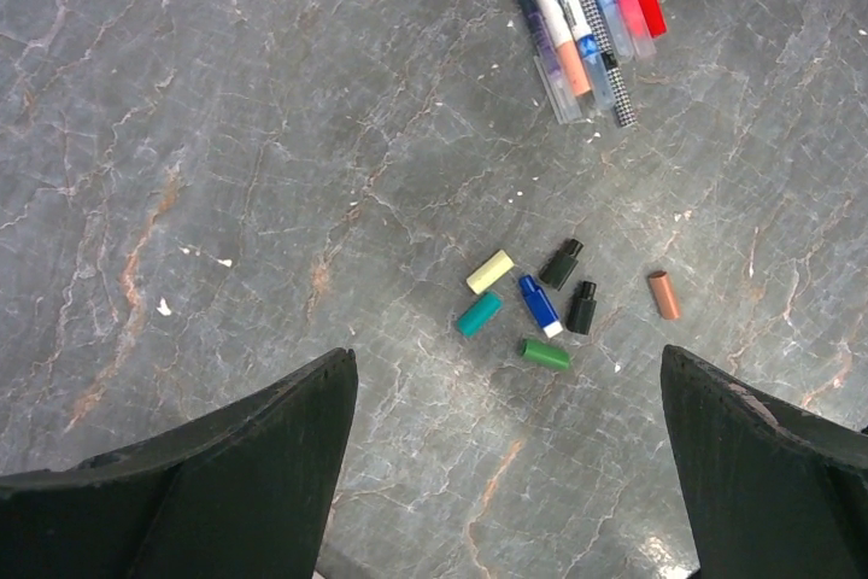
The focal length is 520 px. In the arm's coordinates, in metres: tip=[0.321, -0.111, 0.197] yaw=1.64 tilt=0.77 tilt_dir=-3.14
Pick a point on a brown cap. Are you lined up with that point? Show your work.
Brown cap: at (660, 280)
Where the gripper would land if lowered vertically: (490, 288)
Gap right in the picture ≈ 0.109 m
Gap up in the picture ≈ 0.004 m
Picture right, in the arm's axes = (cos(yaw), sin(yaw)) = (cos(1.64), sin(1.64)) = (-0.069, 0.998)
Picture up, in the arm's axes = (-sin(yaw), cos(yaw)) = (-0.998, -0.069)
Move = gap right · picture right + gap up · picture up = 0.109 · (-0.069, 0.998) + 0.004 · (-0.998, -0.069) = (-0.012, 0.109) m
New position = tip + move = (0.321, -0.111) + (-0.012, 0.109) = (0.309, -0.002) m
Distance to move = √((-0.012)² + 0.109²) = 0.110 m
Lined up (within 0.02 m)? 0.110 ≥ 0.02, so no
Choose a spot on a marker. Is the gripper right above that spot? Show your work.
Marker: at (574, 75)
Where the gripper would land if lowered vertically: (490, 288)
Gap right in the picture ≈ 0.051 m
Gap up in the picture ≈ 0.128 m
Picture right, in the arm's axes = (cos(yaw), sin(yaw)) = (cos(1.64), sin(1.64)) = (-0.069, 0.998)
Picture up, in the arm's axes = (-sin(yaw), cos(yaw)) = (-0.998, -0.069)
Move = gap right · picture right + gap up · picture up = 0.051 · (-0.069, 0.998) + 0.128 · (-0.998, -0.069) = (-0.131, 0.042) m
New position = tip + move = (0.321, -0.111) + (-0.131, 0.042) = (0.190, -0.069) m
Distance to move = √((-0.131)² + 0.042²) = 0.138 m
Lined up (within 0.02 m)? 0.138 ≥ 0.02, so no
